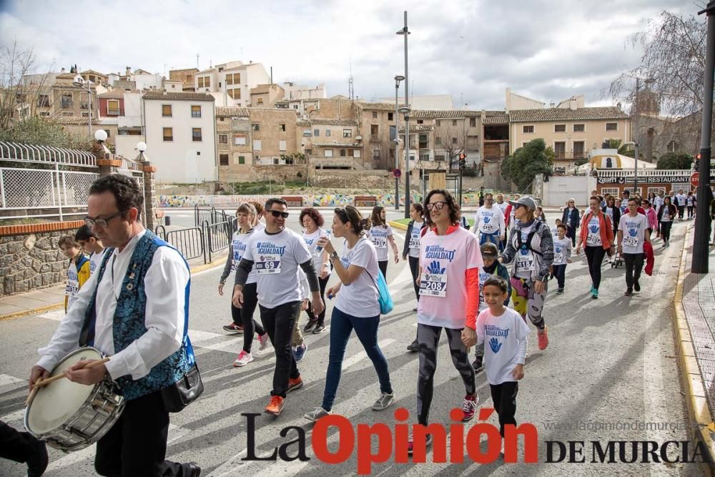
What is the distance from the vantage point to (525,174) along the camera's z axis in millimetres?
52531

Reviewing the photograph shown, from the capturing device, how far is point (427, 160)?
68.6 metres

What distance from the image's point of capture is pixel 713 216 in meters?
17.7

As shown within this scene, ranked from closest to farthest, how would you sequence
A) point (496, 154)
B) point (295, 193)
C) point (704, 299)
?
point (704, 299) < point (295, 193) < point (496, 154)

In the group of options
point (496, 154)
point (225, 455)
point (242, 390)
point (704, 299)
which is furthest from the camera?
point (496, 154)

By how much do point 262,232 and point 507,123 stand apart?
66.9 meters

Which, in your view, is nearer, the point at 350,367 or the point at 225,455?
the point at 225,455

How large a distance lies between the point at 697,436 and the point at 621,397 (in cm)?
95

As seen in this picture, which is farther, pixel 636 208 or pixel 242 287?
pixel 636 208

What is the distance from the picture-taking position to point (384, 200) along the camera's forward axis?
4866 centimetres

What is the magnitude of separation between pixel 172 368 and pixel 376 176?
6152cm

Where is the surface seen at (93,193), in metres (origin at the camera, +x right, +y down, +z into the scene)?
(-1.34, -0.23, 2.61)

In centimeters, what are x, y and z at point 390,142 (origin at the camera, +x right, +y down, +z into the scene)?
(450, -1326, 7094)

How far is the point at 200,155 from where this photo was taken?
64.2 meters

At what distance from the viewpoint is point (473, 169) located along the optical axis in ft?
216

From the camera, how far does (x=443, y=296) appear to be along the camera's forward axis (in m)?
4.03

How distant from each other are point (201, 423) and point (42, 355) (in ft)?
6.01

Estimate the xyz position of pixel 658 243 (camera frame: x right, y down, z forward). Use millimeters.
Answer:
(10446, 174, 17812)

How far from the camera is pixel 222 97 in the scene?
3068 inches

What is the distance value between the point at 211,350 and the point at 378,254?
293 cm

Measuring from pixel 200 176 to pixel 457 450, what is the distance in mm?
64538

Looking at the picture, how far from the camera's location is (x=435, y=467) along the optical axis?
3.65 metres

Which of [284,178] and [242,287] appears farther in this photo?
[284,178]
